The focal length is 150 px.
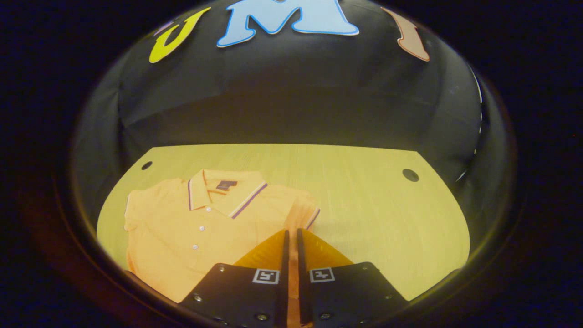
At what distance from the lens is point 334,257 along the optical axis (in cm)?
8.3

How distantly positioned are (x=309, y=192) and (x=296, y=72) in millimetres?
302

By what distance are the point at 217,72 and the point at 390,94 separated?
459 mm

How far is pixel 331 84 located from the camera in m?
0.28

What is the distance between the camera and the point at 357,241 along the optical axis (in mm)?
180

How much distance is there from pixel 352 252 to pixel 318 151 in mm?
281

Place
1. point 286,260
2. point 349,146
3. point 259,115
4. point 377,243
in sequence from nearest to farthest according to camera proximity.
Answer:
1. point 286,260
2. point 377,243
3. point 259,115
4. point 349,146

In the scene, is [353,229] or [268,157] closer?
[353,229]

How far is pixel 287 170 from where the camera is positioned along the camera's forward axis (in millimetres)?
319

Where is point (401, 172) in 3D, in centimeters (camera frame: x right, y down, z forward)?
(28.5, 1.3, 30.1)

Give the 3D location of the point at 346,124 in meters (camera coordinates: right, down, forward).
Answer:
(0.147, -0.135, 0.359)

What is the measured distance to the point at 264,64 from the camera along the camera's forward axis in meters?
0.25

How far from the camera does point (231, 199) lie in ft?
0.78

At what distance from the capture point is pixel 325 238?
0.19 m

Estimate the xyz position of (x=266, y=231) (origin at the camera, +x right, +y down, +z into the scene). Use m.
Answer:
(-0.037, 0.106, 0.194)

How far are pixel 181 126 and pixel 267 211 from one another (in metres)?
0.44

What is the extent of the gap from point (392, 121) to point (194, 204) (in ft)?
1.79

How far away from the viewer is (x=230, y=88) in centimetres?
29.6

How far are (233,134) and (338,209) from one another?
1.183 ft

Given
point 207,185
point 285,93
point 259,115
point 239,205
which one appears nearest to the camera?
point 239,205

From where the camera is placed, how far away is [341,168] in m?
0.32

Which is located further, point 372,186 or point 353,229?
point 372,186
